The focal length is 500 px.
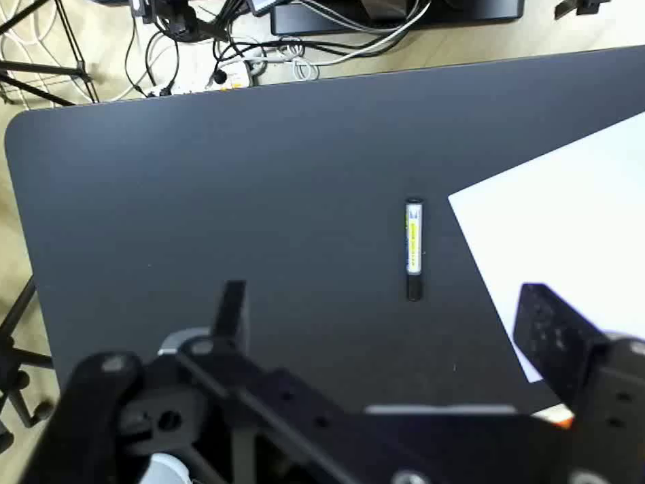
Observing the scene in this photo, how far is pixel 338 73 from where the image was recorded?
137.5cm

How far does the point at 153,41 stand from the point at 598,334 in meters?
1.555

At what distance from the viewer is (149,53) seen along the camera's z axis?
57.18 inches

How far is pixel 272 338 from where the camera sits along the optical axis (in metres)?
0.688

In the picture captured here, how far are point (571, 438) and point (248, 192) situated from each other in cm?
58.1

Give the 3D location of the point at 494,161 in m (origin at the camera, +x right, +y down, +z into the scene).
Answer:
(0.194, -0.091, 0.578)

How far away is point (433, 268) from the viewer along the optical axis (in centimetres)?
62.3

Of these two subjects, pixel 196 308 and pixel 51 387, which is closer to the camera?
pixel 196 308

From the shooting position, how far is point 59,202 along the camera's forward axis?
2.259ft

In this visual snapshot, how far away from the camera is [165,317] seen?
2.326ft

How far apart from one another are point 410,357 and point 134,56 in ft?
4.153

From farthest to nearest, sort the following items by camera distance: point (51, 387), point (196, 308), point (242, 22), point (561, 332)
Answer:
point (51, 387), point (242, 22), point (196, 308), point (561, 332)

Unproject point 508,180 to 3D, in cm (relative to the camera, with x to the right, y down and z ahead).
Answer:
(21.0, -7.0, 58.1)

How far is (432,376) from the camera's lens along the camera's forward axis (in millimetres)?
662

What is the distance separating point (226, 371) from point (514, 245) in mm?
552

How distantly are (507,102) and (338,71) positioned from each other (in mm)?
887

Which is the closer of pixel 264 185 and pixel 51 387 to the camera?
pixel 264 185

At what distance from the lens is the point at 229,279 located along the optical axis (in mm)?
676

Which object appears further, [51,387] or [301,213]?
[51,387]

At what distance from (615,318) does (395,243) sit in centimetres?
26.6

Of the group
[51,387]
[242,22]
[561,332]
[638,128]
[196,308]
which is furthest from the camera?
[51,387]

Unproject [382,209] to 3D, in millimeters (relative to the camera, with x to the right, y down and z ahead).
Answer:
(72, -40, 614)

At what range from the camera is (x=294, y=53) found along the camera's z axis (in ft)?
4.587
